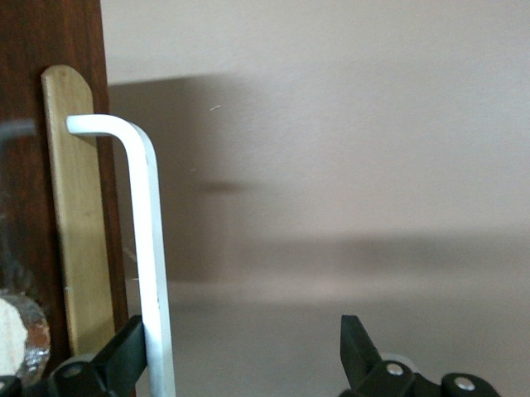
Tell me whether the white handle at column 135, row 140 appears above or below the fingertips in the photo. Above
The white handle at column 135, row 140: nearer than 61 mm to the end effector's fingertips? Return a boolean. False
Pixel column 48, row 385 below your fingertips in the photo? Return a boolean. True
